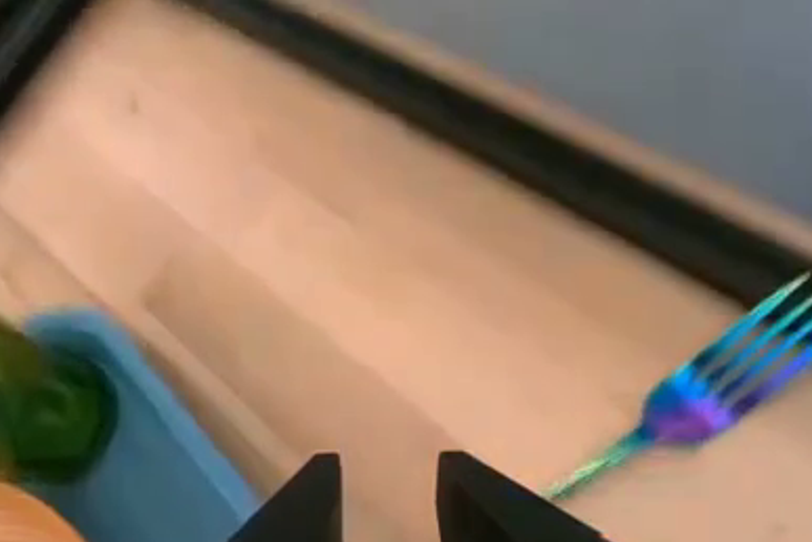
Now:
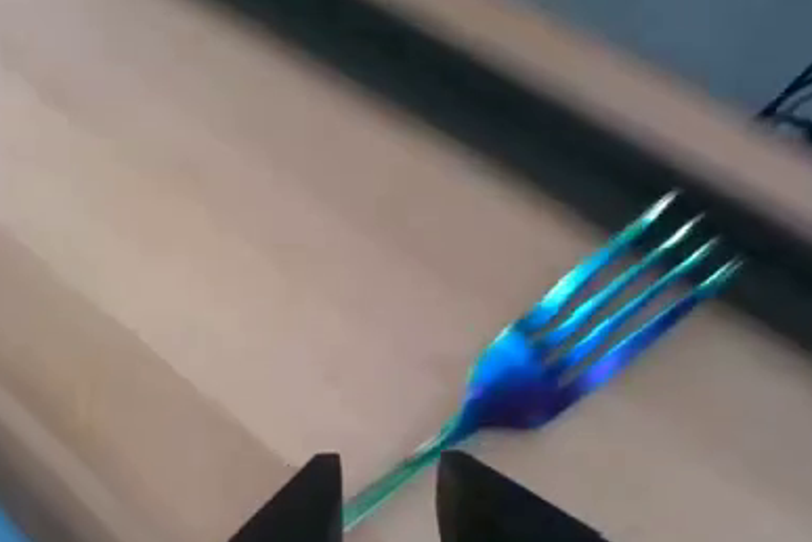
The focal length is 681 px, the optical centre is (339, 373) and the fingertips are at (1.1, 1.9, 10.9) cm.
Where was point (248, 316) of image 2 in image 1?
[464, 357]
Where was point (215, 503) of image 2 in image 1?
[420, 500]
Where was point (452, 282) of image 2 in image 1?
[627, 339]
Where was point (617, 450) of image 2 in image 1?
[762, 466]
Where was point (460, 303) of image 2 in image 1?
[634, 355]
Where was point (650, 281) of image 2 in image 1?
[783, 339]
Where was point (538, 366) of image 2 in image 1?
[693, 399]
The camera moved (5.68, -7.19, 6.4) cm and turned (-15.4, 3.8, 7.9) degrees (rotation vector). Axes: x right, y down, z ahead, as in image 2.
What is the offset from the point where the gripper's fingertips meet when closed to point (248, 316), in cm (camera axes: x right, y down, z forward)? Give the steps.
Match in image 1: (464, 357)
Lens distortion: small
With the camera's turn undone = (464, 357) rotated by (15.4, -3.8, -7.9) degrees = (406, 155)
Disparity in y = 155 − 316 = -161 px
Pixels from centre = 155 − 373 = -218 px
Depth = (focal length × move down − pixels from centre × move ahead) / disparity = (681 × (-7.19) − (-218) × 6.4) / (-161) = (-4896.39 − (-1395.2)) / (-161) = -3501.19 / (-161) = 21.7 cm
Right of the camera = (x − centre x) × depth / focal length = (248 − 339) × 21.7 / 681 = -2.9 cm
Down from the camera = (y − centre y) × depth / focal length = (316 − 373) × 21.7 / 681 = -1.8 cm
From the fingertips = (right, down, depth) − fingertips = (-2.9, -1.8, 21.7) − (1.1, 1.9, 10.9) = (-4.0, -3.7, 10.8) cm
Between the fingers? no
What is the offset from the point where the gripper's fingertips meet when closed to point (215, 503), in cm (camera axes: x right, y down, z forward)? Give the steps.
Match in image 1: (420, 500)
Lens distortion: small
With the camera's turn undone = (420, 500) rotated by (15.4, -3.8, -7.9) degrees = (378, 307)
Disparity in y = 307 − 503 = -196 px
Pixels from centre = 307 − 373 = -66 px
Depth = (focal length × move down − pixels from centre × move ahead) / disparity = (681 × (-7.19) − (-66) × 6.4) / (-196) = (-4896.39 − (-422.4)) / (-196) = -4473.99 / (-196) = 22.8 cm
Right of the camera = (x − centre x) × depth / focal length = (215 − 339) × 22.8 / 681 = -4.2 cm
Down from the camera = (y − centre y) × depth / focal length = (503 − 373) × 22.8 / 681 = 4.4 cm
From the fingertips = (right, down, depth) − fingertips = (-4.2, 4.4, 22.8) − (1.1, 1.9, 10.9) = (-5.3, 2.5, 11.9) cm
Between the fingers? no
